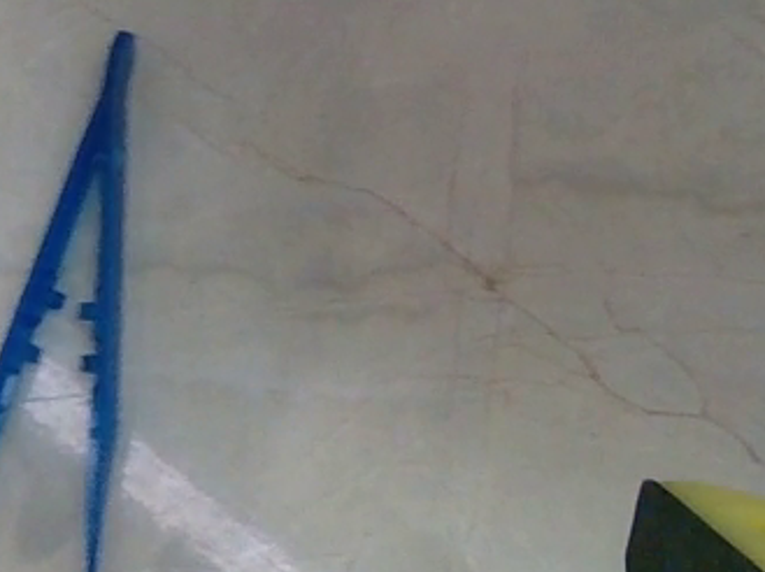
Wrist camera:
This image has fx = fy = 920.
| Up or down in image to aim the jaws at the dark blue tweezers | Up. |
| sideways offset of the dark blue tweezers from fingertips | Left by 2.7 centimetres. |
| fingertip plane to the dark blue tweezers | 7.6 centimetres. |
